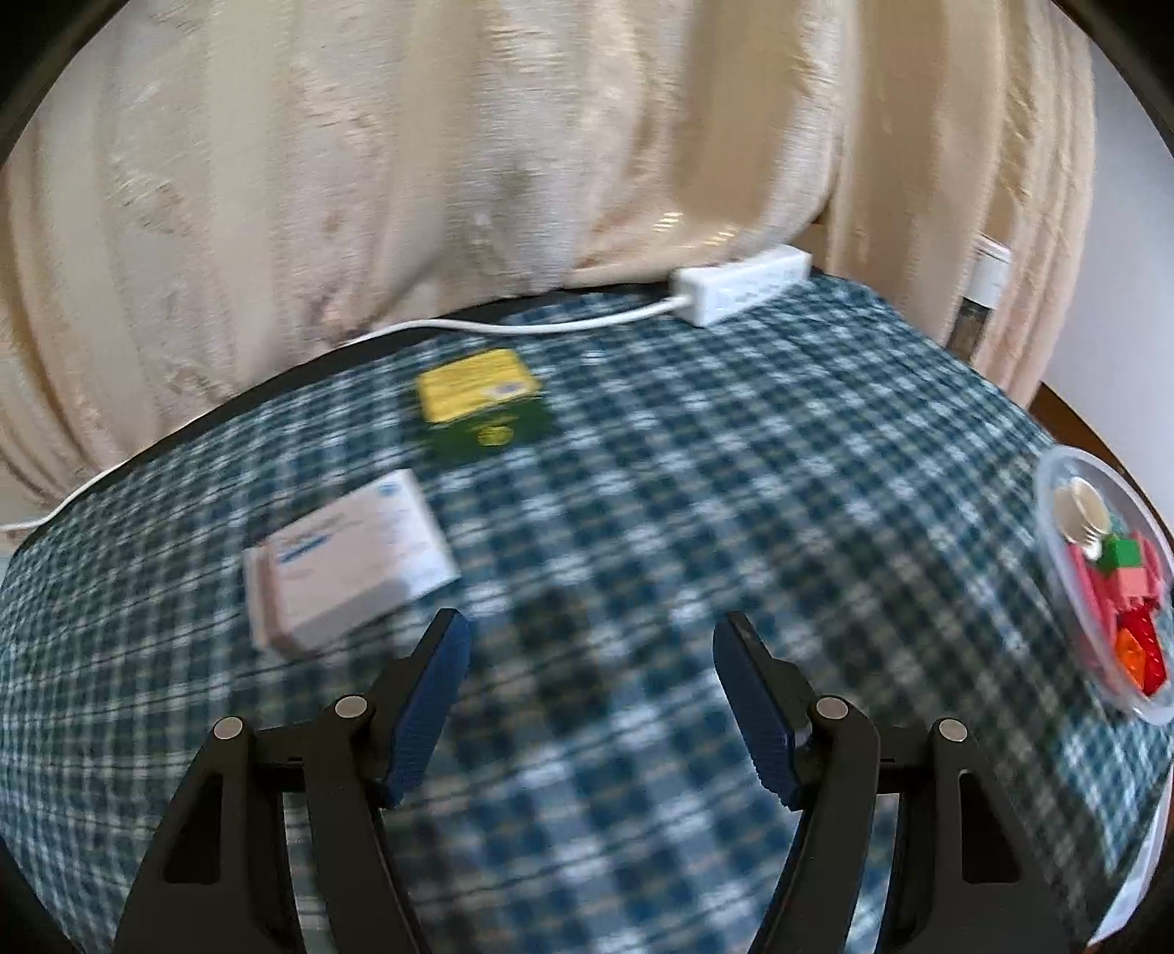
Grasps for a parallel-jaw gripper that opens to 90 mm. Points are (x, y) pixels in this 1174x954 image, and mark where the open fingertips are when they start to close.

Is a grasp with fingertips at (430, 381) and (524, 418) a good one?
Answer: No

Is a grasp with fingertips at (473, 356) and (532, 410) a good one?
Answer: No

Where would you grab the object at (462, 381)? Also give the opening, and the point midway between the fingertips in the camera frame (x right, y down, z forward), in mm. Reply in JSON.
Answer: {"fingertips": [[412, 439], [547, 390]], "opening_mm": 89, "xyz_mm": [-66, -50, 264]}

